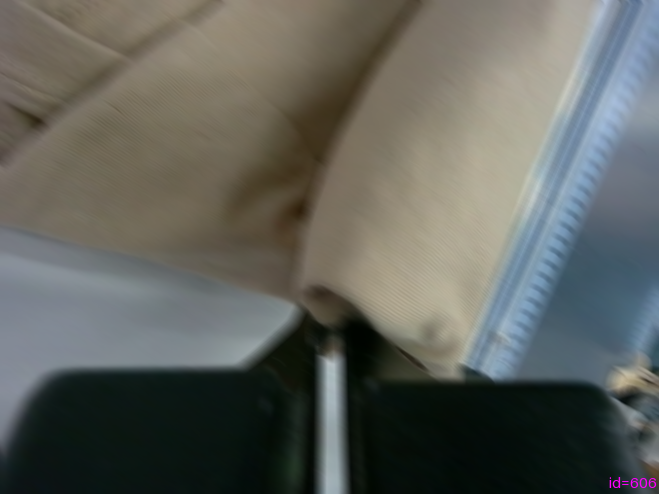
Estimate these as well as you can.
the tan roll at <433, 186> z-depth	4.7in
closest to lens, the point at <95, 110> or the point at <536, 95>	the point at <95, 110>
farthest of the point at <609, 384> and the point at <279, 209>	the point at <609, 384>
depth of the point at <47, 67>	4.3in
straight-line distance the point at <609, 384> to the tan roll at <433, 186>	23.3in
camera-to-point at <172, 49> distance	4.8in
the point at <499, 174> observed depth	5.2in
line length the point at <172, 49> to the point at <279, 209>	2.5in
